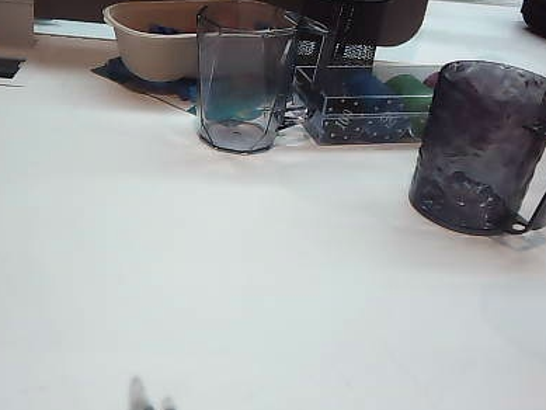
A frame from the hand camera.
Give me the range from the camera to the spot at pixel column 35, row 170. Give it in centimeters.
44.0 centimeters.
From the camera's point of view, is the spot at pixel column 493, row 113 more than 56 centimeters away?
Nope.
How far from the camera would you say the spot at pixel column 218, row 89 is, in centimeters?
47.7 centimeters.
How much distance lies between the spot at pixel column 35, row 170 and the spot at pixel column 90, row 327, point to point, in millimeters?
167 millimeters.
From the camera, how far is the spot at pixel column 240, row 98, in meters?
0.478 meters.
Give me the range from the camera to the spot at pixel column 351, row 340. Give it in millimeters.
339 millimeters.
